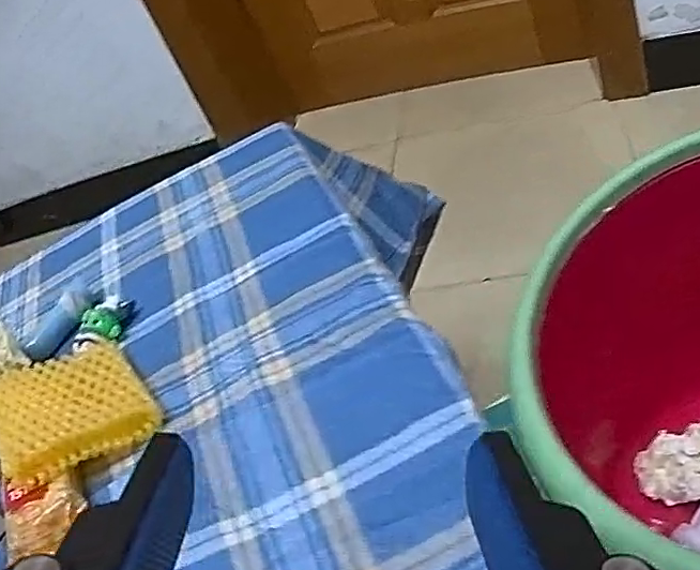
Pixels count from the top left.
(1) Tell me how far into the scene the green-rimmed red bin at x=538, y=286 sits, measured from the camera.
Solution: 11.9 inches
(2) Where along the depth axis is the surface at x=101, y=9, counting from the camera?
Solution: 51.4 inches
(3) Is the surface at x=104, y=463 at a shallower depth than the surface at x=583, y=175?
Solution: yes
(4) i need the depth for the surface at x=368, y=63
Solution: 62.2 inches
